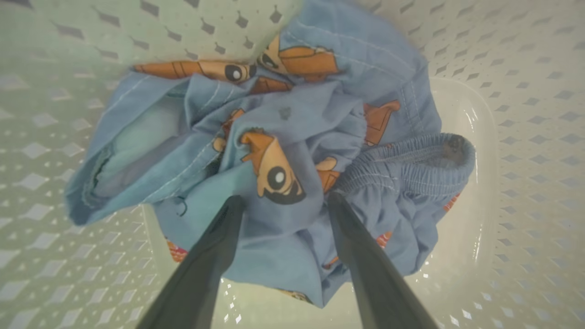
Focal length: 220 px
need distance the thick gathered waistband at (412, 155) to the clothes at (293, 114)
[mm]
Estimated: 75 mm.
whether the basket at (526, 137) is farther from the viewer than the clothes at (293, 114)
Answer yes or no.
Yes.
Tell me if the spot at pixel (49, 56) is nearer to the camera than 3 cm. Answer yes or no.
No.
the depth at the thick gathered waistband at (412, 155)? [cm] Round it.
12 cm or so.
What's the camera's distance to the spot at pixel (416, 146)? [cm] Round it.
Close to 12 cm.
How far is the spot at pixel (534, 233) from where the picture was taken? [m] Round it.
Roughly 0.14 m from the viewpoint.
